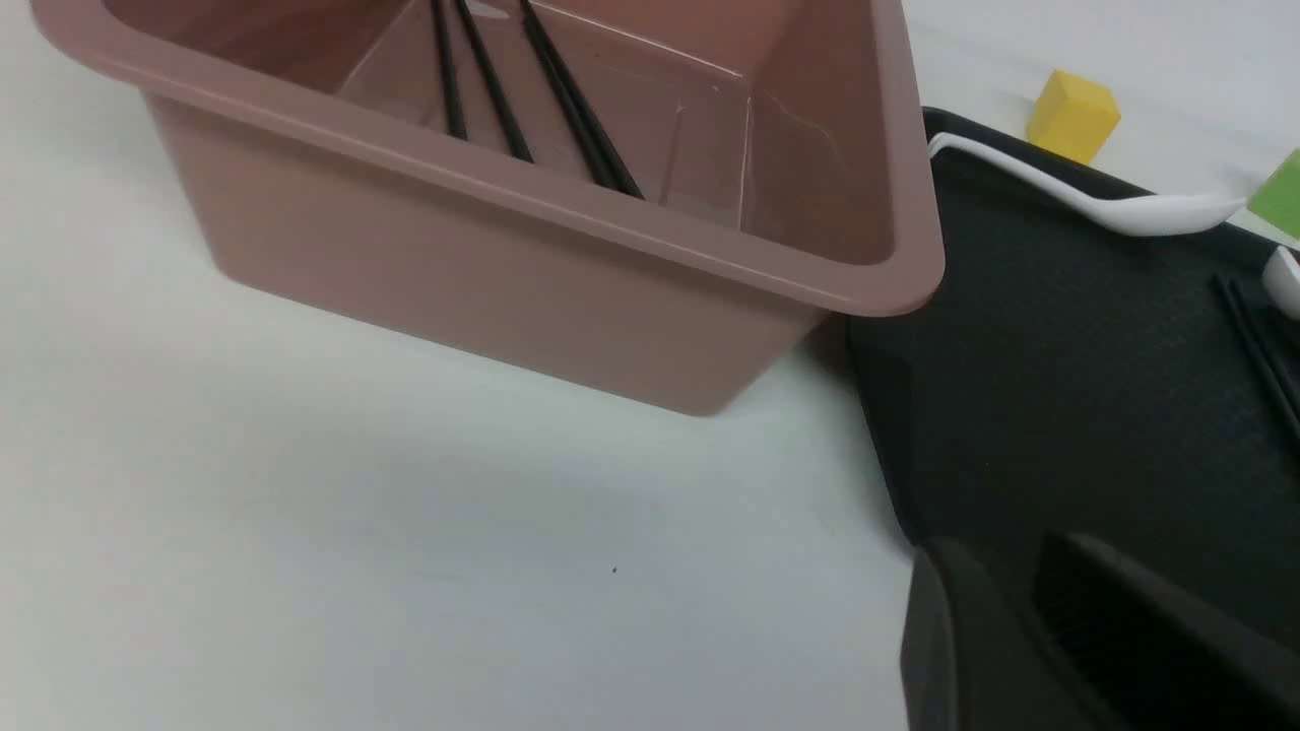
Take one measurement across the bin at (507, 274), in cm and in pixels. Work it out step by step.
Real size: about 20.6 cm
Opposite edges: (191, 207), (936, 207)
Apparent size = 936 - 191 = 745 px
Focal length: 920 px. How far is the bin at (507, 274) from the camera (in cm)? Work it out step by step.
Distance = focal length * real size / apparent size = 920 * 20.6 / 745 = 25.4 cm
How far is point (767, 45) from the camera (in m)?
0.462
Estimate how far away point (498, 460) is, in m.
0.266
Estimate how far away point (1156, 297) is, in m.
0.444
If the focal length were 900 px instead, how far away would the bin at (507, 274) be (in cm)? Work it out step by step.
Distance = focal length * real size / apparent size = 900 * 20.6 / 745 = 24.9 cm
